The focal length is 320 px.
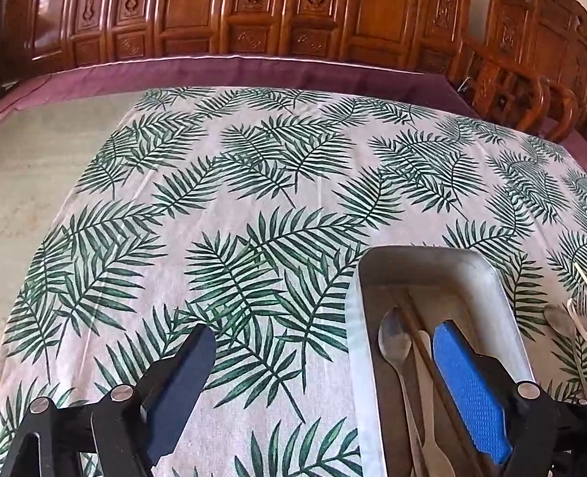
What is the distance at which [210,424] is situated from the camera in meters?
0.188

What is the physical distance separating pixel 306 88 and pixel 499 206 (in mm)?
632

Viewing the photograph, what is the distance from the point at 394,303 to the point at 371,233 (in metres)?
0.084

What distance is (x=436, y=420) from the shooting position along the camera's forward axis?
0.638 feet

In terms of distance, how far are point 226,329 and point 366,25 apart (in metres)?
1.155

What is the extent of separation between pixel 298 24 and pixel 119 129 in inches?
33.69

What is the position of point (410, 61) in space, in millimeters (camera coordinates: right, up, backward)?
(430, 678, -1032)

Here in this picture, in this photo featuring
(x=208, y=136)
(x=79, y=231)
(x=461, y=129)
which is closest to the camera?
(x=79, y=231)

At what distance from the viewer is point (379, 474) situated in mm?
136

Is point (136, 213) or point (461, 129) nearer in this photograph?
point (136, 213)

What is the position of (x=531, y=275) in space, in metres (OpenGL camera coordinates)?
(0.267, -0.042, -0.291)

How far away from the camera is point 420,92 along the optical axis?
2.969 feet

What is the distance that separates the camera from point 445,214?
347 millimetres

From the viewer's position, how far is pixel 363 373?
0.184 metres

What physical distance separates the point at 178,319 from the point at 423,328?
20.0 cm

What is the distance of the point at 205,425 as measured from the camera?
18.7cm

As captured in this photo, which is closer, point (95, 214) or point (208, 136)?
point (95, 214)

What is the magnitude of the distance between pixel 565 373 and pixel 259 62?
1.094 metres

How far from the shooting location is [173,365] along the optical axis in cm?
8.9

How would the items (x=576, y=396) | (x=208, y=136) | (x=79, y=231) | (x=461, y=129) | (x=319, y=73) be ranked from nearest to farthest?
(x=576, y=396) → (x=79, y=231) → (x=208, y=136) → (x=461, y=129) → (x=319, y=73)

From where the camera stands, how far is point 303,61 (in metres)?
0.974

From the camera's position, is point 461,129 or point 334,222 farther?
point 461,129

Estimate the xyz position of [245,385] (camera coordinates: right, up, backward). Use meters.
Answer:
(-0.036, -0.103, -0.211)
